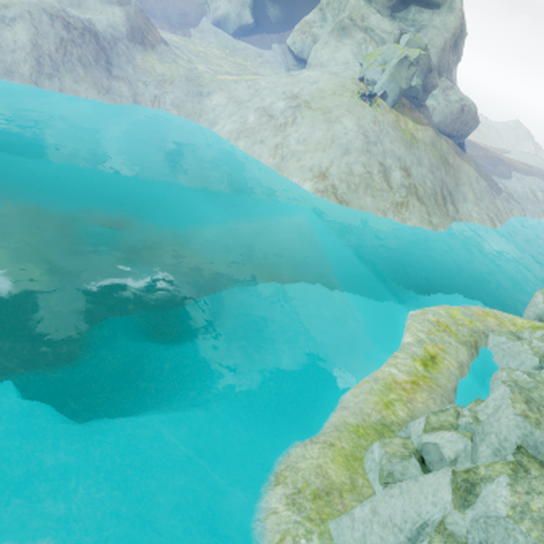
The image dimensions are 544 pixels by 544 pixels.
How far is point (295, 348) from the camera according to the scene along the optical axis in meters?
22.1

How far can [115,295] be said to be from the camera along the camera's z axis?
2741 centimetres

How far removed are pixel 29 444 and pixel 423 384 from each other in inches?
577

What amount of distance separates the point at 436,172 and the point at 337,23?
16.5 meters

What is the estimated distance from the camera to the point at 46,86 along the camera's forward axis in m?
35.3

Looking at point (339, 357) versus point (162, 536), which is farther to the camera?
point (339, 357)

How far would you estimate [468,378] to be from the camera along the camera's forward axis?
78.8ft

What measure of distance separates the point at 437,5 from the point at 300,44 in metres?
13.6

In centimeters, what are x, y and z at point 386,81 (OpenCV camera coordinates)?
(945, -1591, 4416)

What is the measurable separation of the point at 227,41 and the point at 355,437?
5867 centimetres

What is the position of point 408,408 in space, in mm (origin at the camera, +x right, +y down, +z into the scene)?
(4962, 5030, 19220)

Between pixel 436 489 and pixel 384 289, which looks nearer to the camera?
pixel 436 489

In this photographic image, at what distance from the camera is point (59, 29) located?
36.5m

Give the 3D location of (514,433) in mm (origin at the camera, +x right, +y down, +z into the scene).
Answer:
(5992, 4025, 13198)

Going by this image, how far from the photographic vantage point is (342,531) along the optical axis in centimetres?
1300

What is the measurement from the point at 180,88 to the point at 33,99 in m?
12.6

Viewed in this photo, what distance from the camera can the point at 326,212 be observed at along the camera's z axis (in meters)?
37.3

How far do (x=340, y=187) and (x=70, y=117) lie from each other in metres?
19.8

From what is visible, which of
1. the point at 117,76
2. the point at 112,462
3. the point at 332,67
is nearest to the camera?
the point at 112,462

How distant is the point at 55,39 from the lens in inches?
1426

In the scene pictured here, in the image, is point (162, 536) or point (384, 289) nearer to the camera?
point (162, 536)

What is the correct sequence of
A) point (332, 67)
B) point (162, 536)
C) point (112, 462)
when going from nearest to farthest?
point (162, 536) → point (112, 462) → point (332, 67)

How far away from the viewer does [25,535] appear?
1096 cm
